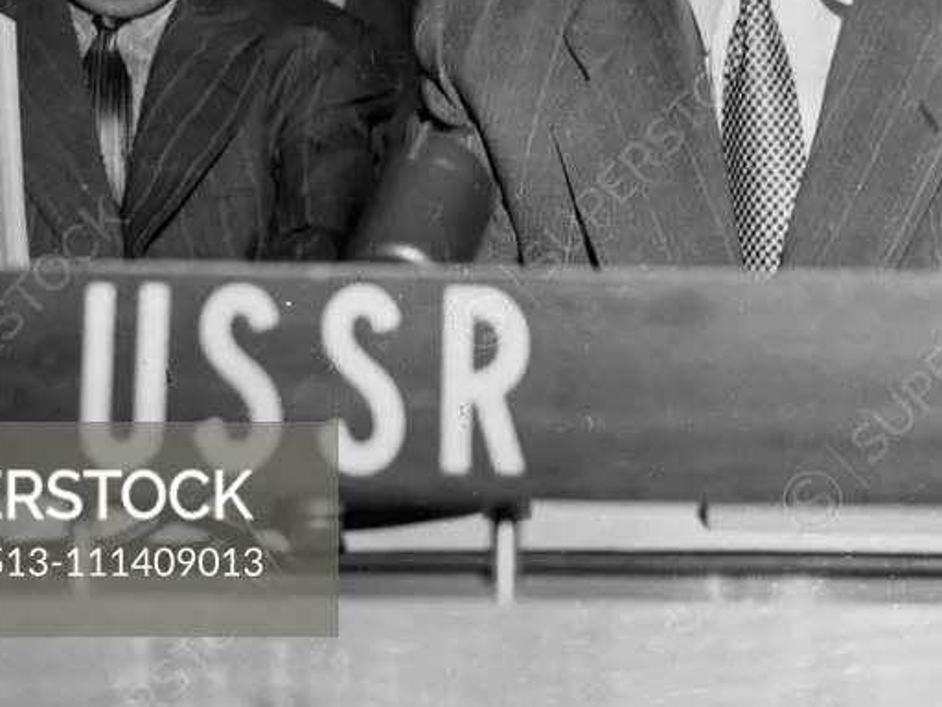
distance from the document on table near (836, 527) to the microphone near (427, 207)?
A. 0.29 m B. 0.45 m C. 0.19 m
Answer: A. 0.29 m
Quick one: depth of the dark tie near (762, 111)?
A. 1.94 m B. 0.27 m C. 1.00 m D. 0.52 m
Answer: A. 1.94 m
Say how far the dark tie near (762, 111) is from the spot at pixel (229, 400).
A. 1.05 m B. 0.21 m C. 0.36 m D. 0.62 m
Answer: D. 0.62 m
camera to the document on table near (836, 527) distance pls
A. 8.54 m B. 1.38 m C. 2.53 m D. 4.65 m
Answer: B. 1.38 m
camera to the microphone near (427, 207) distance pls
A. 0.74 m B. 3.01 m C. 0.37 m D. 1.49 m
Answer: D. 1.49 m
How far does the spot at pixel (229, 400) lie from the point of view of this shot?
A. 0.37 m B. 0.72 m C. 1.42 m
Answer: C. 1.42 m
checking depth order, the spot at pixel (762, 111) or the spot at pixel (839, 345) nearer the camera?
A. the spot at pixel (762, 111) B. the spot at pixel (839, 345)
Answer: B. the spot at pixel (839, 345)
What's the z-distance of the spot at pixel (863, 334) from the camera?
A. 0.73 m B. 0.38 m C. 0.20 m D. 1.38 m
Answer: D. 1.38 m
